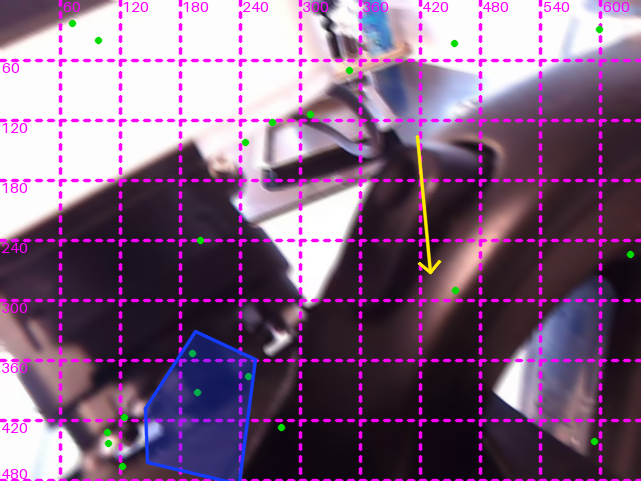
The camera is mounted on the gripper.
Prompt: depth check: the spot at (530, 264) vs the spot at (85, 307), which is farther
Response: the spot at (85, 307)

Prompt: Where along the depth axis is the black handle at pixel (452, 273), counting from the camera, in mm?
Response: approximately 80mm

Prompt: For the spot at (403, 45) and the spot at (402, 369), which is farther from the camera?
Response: the spot at (403, 45)

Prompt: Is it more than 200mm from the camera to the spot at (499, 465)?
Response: no

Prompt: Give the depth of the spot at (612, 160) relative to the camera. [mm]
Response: approximately 78mm

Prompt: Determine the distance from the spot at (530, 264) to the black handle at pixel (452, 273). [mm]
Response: approximately 11mm

